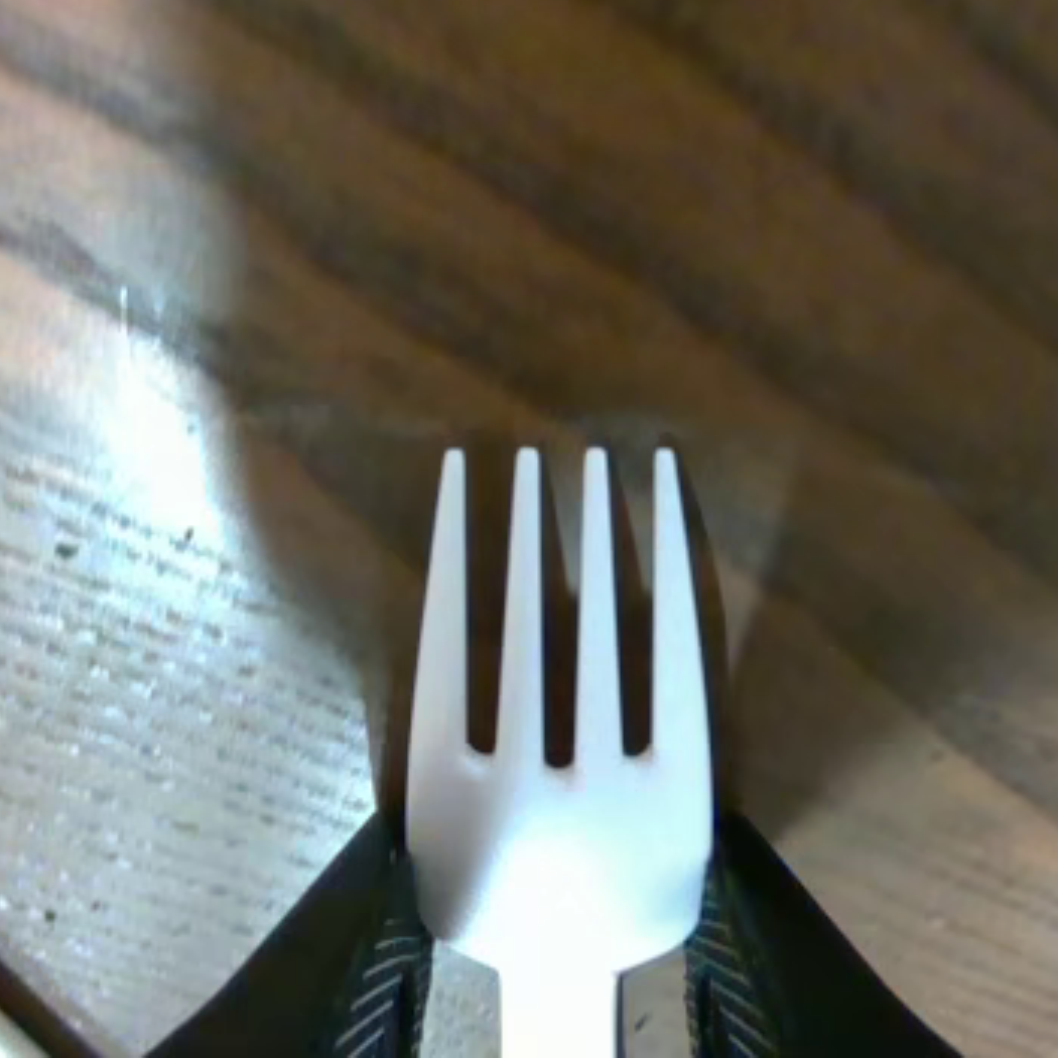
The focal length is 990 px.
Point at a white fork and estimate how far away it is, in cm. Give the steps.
Position in the image: (560, 850)
Edges: (409, 754), (708, 754)
Size in the image = 708 − 409 = 299 px
Real size ≈ 2.6 cm
Depth = focal length × real size ÷ size in the image = 990 × 2.6 ÷ 299 = 8.6 cm
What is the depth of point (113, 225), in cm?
6.5
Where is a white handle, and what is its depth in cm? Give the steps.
Position in the image: (554, 1008)
Edges: (503, 1014), (618, 1014)
Size in the image = 618 − 503 = 115 px
Real size ≈ 1.2 cm
Depth = focal length × real size ÷ size in the image = 990 × 1.2 ÷ 115 = 10.3 cm
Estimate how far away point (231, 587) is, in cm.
8.0
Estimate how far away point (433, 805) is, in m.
0.086
